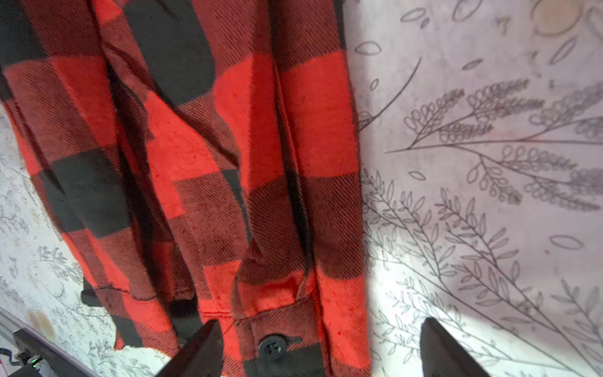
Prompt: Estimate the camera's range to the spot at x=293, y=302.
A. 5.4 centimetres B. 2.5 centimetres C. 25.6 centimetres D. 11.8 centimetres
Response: D.

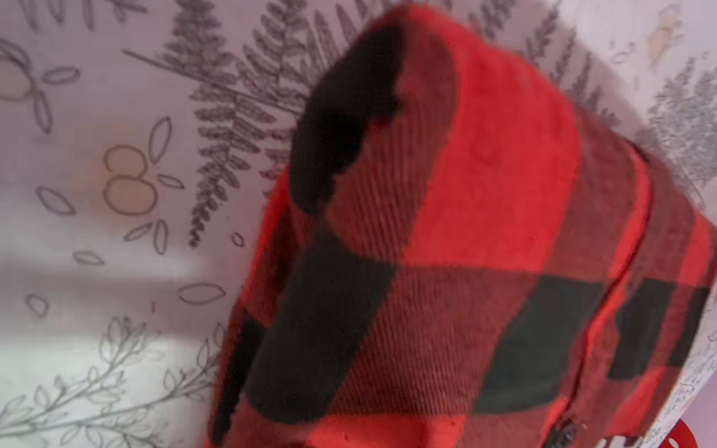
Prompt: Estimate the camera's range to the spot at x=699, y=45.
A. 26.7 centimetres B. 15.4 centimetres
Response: B.

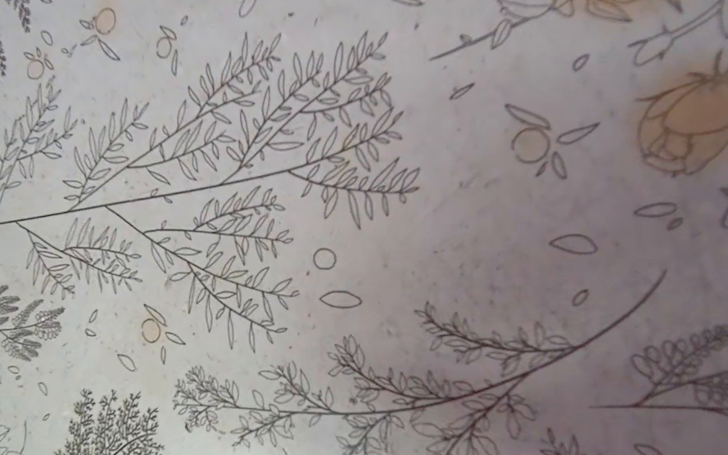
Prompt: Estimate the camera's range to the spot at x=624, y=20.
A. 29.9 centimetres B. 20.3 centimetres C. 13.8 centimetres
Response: C.

